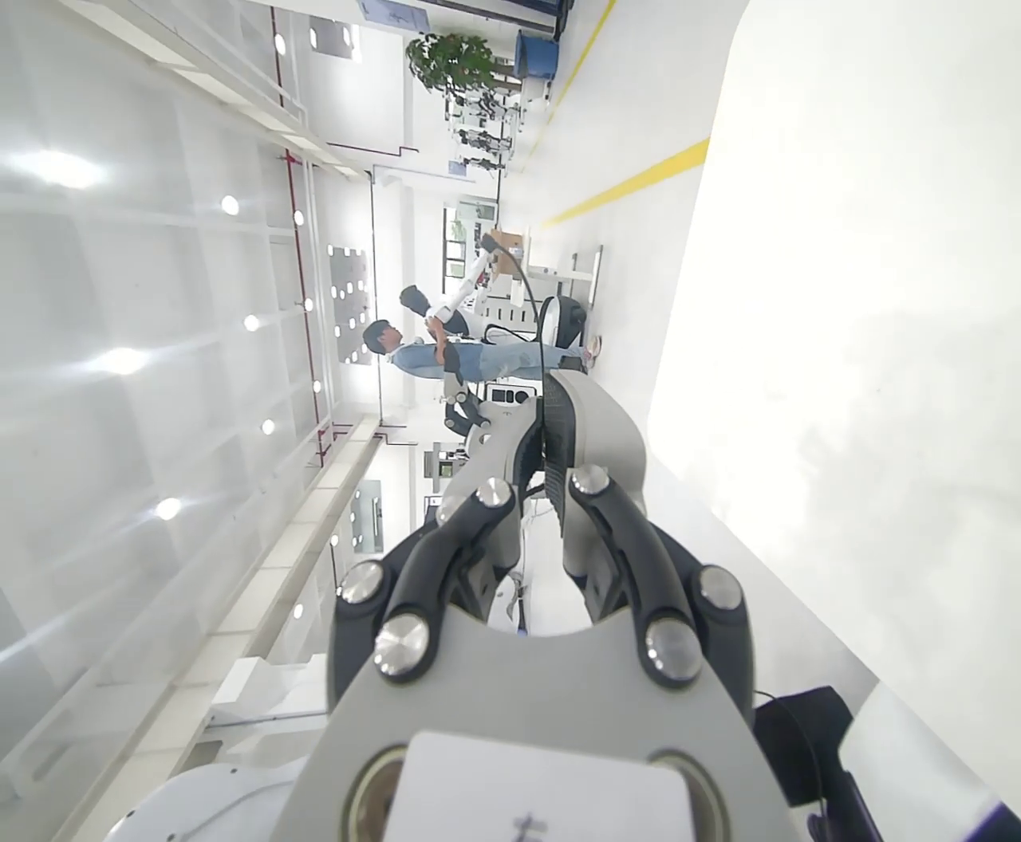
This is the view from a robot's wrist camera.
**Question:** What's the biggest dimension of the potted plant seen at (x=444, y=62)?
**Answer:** about 110 centimetres

